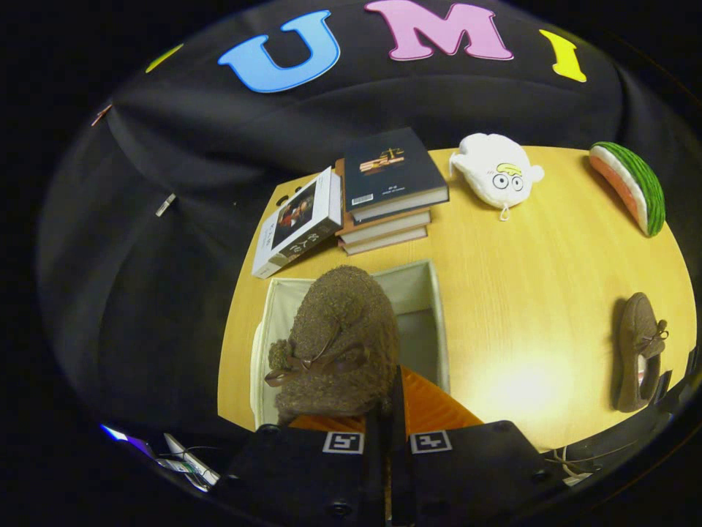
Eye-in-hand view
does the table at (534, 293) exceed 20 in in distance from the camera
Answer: no
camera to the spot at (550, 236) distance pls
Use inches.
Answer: Around 12.9 in.
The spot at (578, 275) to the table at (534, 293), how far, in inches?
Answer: ~4.0 in
